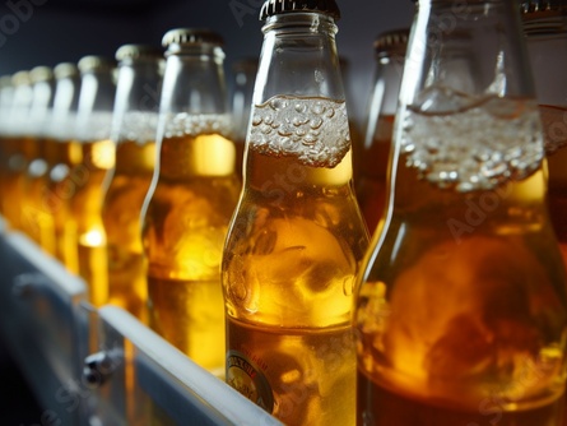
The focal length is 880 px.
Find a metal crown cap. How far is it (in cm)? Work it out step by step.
Pixel: (191, 37)
Edges: (162, 38), (222, 37)
Apparent size = √((222 - 162)² + (38 - 37)²) = 60 px
Actual size ≈ 3.1 cm
Distance = focal length · actual size / apparent size = 880 · 3.1 / 60 = 45.5 cm
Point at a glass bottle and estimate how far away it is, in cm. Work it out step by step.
Pixel: (190, 199)
Edges: (187, 355), (195, 28)
Apparent size = √((195 - 187)² + (355 - 28)²) = 327 px
Actual size ≈ 16.9 cm
Distance = focal length · actual size / apparent size = 880 · 16.9 / 327 = 45.5 cm
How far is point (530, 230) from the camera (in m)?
0.311
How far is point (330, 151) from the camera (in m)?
0.374
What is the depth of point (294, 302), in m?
0.365
